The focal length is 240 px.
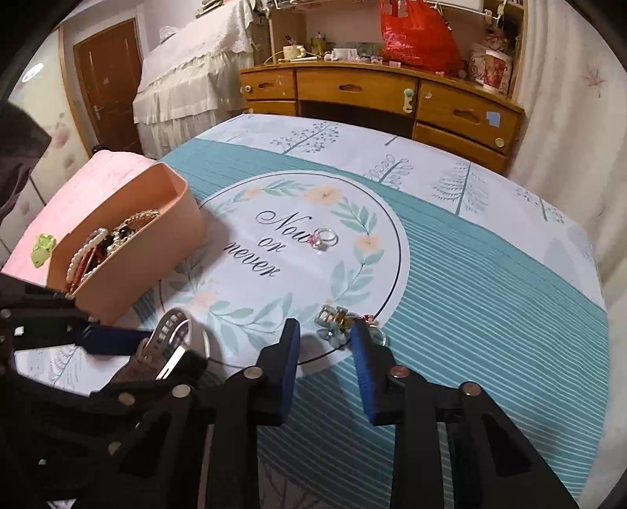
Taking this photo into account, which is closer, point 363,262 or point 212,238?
point 363,262

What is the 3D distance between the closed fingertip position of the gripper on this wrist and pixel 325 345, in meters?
0.006

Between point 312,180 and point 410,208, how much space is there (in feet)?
0.33

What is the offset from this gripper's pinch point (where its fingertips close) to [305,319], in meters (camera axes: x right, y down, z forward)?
(-0.012, -0.007, 0.013)

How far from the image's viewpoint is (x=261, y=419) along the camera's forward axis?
64 mm

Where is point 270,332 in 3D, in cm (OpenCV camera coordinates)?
(-3.1, 3.7, 13.7)

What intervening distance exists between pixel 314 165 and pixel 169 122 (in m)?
1.77

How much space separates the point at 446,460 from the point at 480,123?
866mm

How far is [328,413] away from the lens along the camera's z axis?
10.8cm

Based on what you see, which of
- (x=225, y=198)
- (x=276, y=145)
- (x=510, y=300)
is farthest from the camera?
(x=276, y=145)

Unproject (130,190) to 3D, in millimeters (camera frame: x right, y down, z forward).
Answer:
(-215, -89, 197)

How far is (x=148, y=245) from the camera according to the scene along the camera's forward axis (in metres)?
0.14

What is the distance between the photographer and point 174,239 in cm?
15.9

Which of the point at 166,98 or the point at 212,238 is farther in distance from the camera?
the point at 166,98

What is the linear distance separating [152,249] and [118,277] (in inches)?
1.40

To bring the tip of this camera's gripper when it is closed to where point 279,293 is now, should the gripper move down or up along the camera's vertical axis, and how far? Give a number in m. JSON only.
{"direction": "up", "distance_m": 0.021}

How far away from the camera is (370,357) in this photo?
0.295 ft

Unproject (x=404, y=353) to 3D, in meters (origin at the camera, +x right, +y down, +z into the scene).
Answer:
(0.046, 0.047, 0.126)

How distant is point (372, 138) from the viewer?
0.30m

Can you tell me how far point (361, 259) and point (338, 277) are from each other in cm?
2.2

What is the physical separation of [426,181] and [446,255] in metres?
0.10

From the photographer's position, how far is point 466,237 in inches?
7.02

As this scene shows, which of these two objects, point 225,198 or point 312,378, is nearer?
point 312,378

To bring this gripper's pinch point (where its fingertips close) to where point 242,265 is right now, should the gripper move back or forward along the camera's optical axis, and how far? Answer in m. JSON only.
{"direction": "forward", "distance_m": 0.039}

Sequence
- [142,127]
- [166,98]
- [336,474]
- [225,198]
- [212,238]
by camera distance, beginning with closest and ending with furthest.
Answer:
[336,474] < [212,238] < [225,198] < [166,98] < [142,127]

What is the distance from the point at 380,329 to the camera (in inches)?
5.30

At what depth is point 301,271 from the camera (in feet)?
0.54
